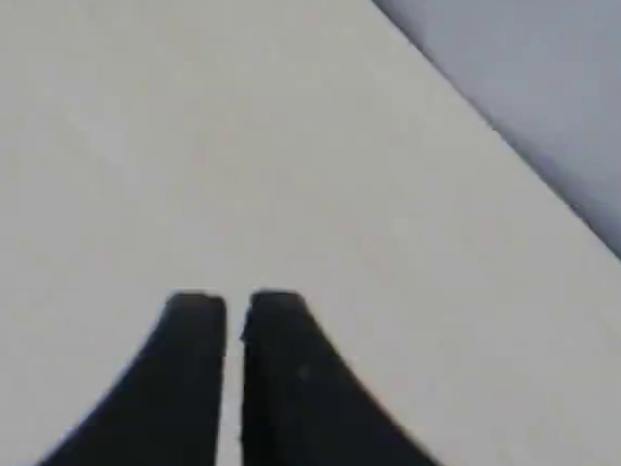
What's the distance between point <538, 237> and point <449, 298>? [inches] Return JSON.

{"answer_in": 3.4}

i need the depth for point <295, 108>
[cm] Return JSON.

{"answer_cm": 60.1}

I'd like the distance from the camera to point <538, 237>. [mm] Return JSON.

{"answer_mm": 644}

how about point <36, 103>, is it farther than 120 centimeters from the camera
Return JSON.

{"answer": false}

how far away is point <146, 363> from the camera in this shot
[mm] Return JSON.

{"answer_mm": 96}

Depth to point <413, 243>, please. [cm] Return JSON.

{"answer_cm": 60.0}

